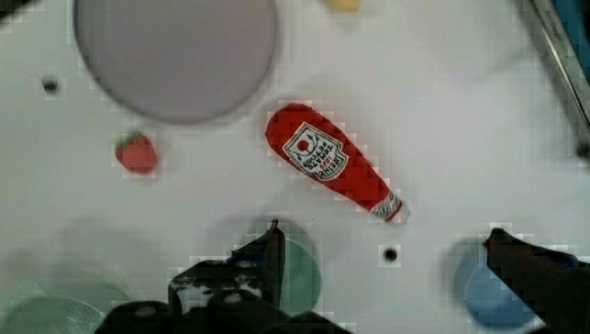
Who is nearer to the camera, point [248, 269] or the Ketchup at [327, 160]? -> point [248, 269]
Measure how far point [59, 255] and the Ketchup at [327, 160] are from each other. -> 35.5 cm
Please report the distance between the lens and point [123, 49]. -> 51.3 cm
